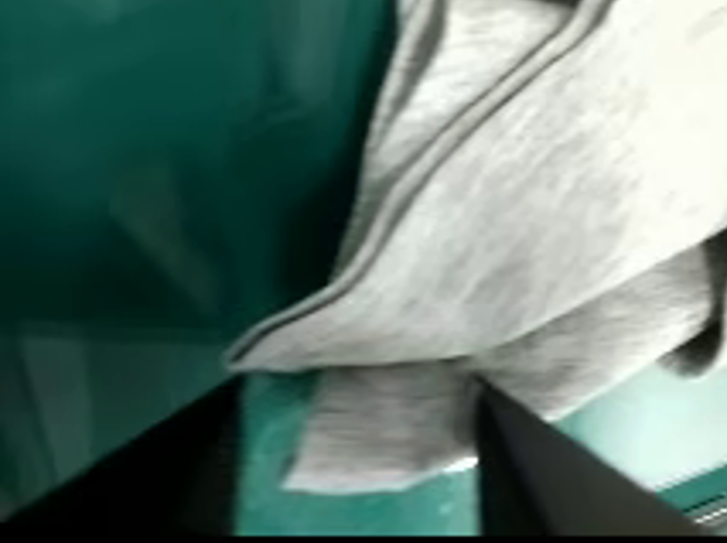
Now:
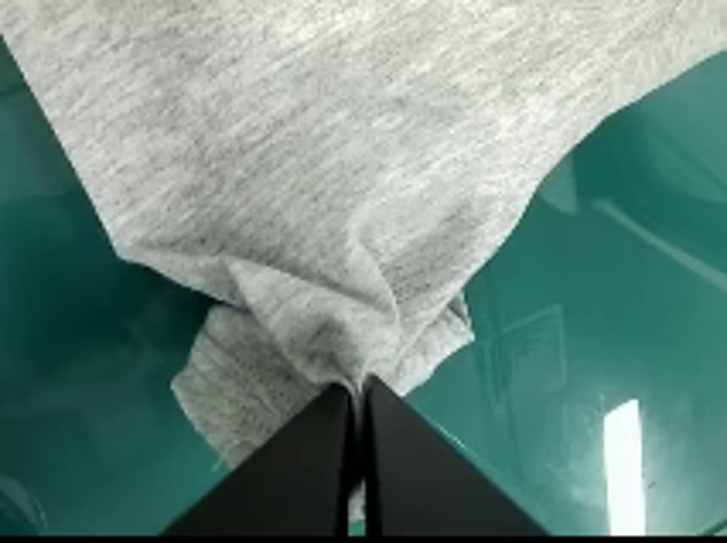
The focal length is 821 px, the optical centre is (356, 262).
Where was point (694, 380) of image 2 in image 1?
out of view
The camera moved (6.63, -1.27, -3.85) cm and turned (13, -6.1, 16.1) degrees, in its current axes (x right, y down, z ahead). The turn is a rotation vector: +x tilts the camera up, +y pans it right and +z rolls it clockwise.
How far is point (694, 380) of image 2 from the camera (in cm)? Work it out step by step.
In image 1: out of view, so can't triangulate
Depth by eye ≈ 29.5 cm
